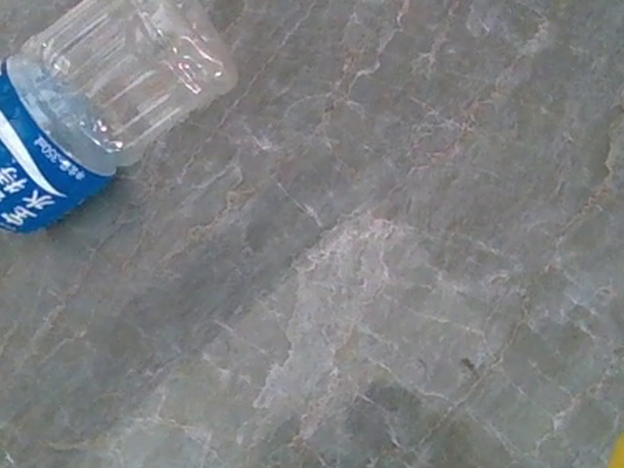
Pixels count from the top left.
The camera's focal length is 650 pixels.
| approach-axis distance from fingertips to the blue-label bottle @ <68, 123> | 176 millimeters |
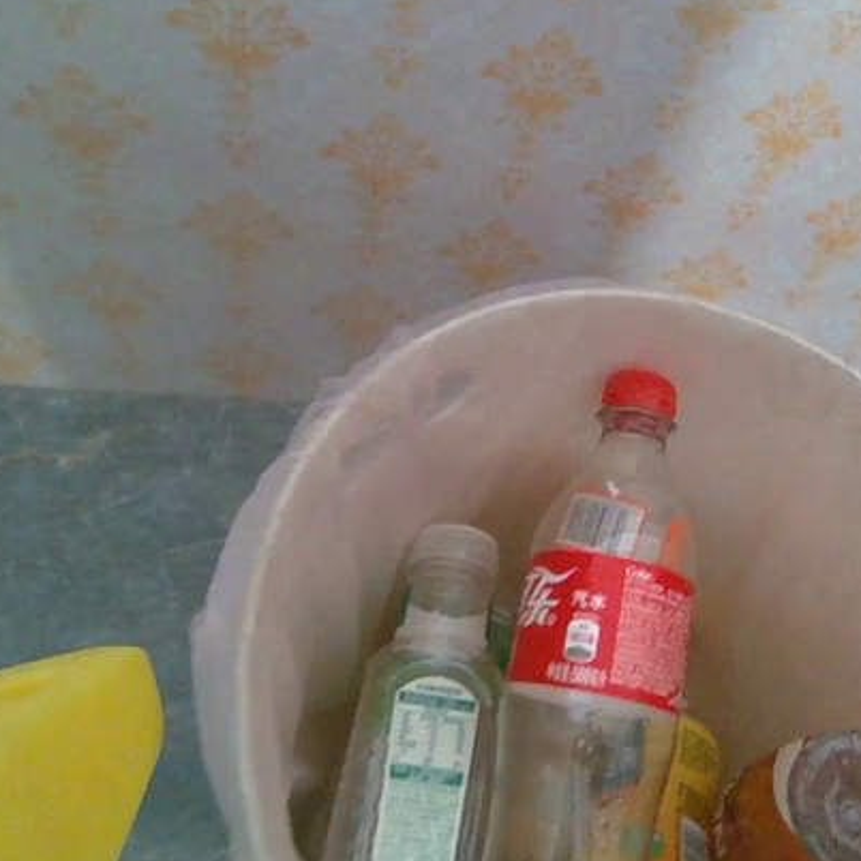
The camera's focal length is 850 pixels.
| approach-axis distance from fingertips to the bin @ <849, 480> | 218 millimeters |
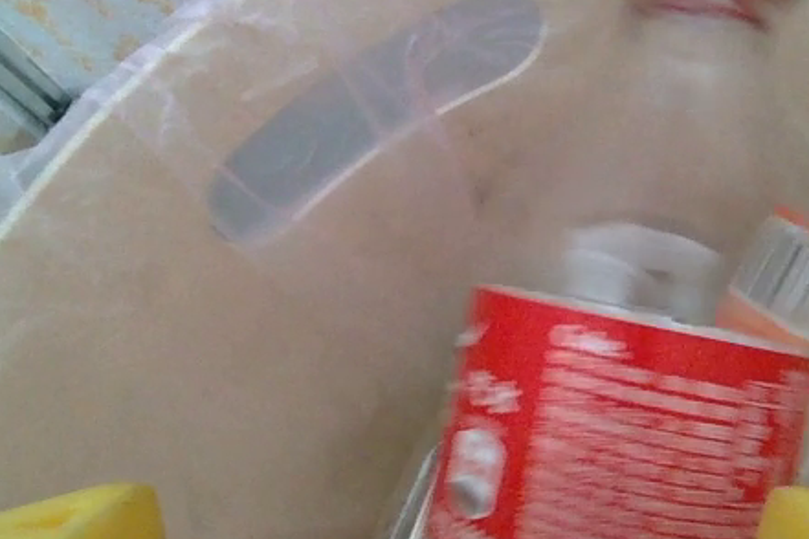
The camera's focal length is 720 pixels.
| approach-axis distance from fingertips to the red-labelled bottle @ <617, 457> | 19 millimeters |
